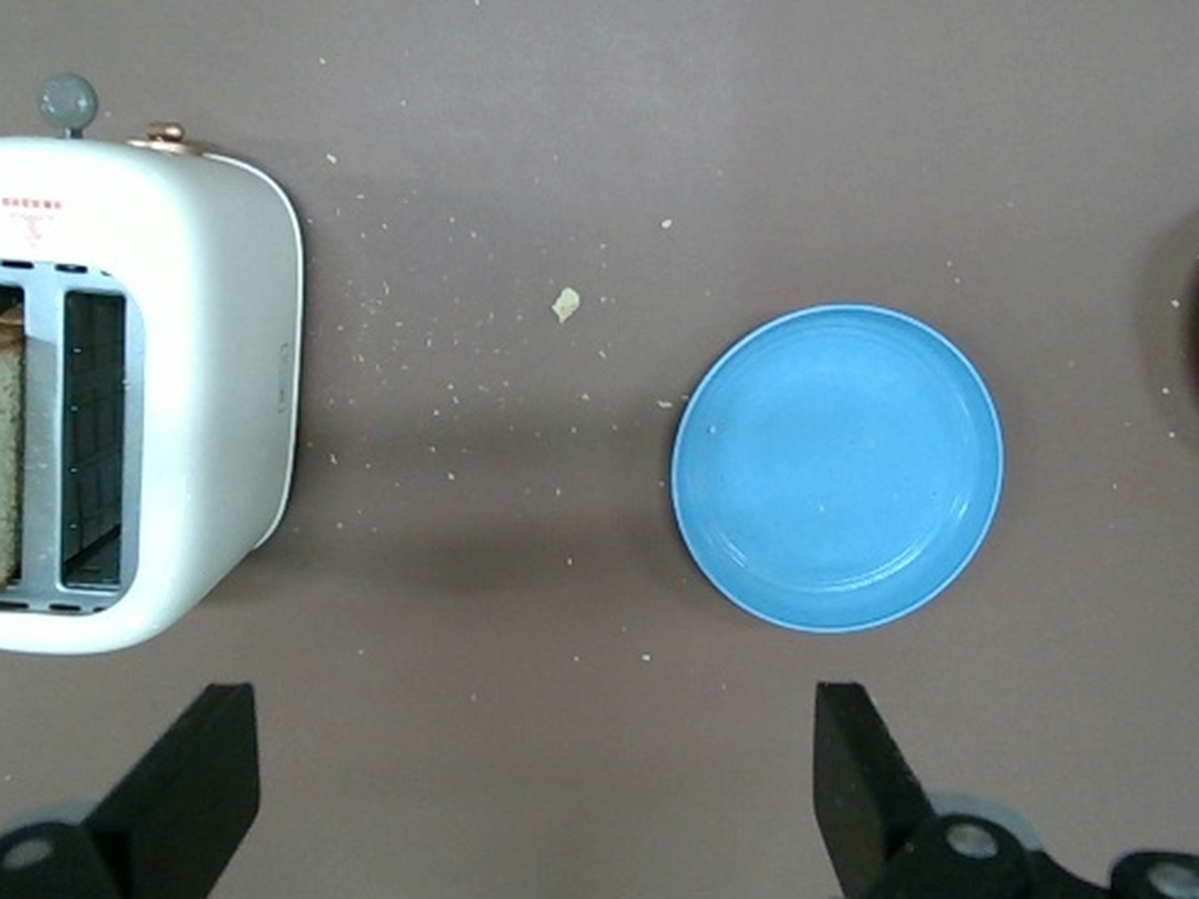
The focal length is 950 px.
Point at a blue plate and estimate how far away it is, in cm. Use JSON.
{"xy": [838, 458], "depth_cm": 57.4}
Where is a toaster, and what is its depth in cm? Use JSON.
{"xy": [147, 255], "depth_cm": 38.8}
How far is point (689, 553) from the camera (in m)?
0.582
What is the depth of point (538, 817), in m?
0.600
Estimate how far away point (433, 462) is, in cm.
56.7
